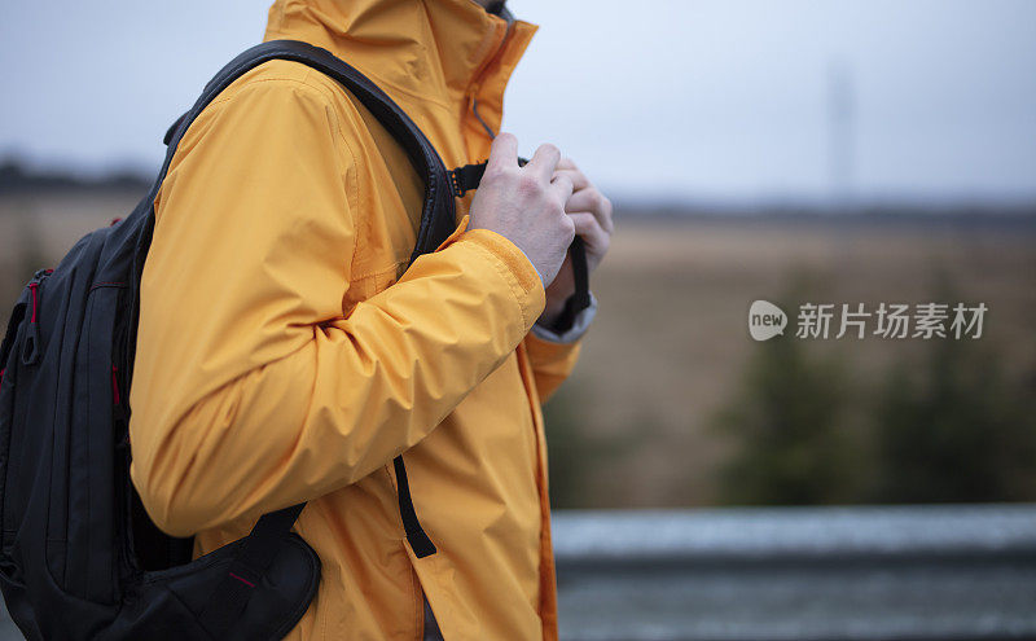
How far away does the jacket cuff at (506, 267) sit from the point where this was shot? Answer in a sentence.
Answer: The jacket cuff at (506, 267) sits 737 millimetres from the camera.
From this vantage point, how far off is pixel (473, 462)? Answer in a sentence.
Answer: The distance from the camera to pixel (473, 462) is 785 millimetres.
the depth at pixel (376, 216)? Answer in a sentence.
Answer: The camera depth at pixel (376, 216) is 732 millimetres.
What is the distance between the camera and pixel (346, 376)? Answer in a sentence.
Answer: From the lens, pixel (346, 376) is about 657 millimetres away.
